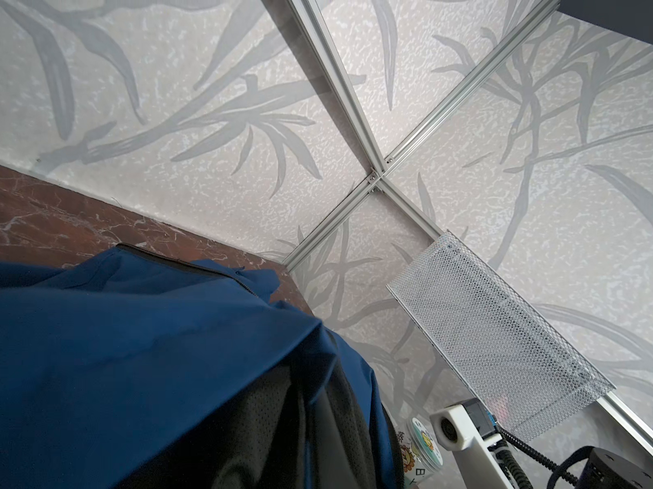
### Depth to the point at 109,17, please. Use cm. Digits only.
29.1

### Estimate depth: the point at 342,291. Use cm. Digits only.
79.8

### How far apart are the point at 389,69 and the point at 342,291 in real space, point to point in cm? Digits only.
52.3

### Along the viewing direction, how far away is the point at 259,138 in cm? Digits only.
51.5

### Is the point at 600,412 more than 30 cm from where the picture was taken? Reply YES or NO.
YES

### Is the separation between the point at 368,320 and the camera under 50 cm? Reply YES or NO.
NO

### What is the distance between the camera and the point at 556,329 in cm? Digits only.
59.8

